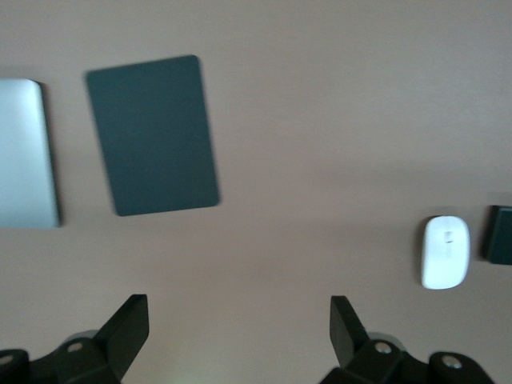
> how much further forward from the jaw tips to the mouse
Answer in a sentence.
Ignoring sideways offset, the mouse is ahead of the fingertips along the approach axis by 0.27 metres.
> lateral delta fingertips to the mouse
Answer in a sentence.
Seen from the wrist camera, the mouse is offset from the fingertips by 0.27 metres to the right.
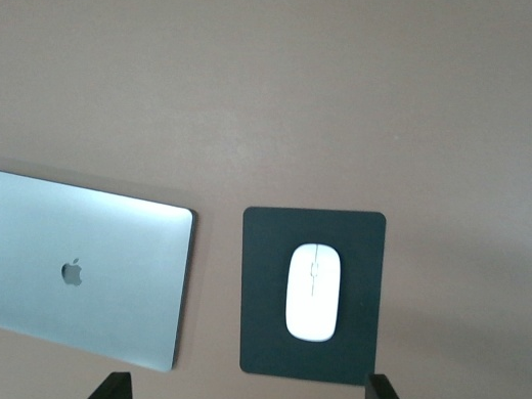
> how much further forward from the jaw tips to the laptop
Answer in a sentence.
Ignoring sideways offset, the laptop is ahead of the fingertips along the approach axis by 0.34 metres.
> lateral delta fingertips to the laptop
Answer in a sentence.
Seen from the wrist camera, the laptop is offset from the fingertips by 0.24 metres to the left.
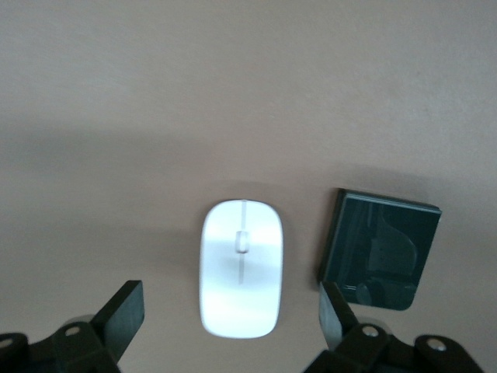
> how much further forward from the jaw tips to the mouse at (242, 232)
Answer in a sentence.
Ignoring sideways offset, the mouse is ahead of the fingertips along the approach axis by 0.04 metres.
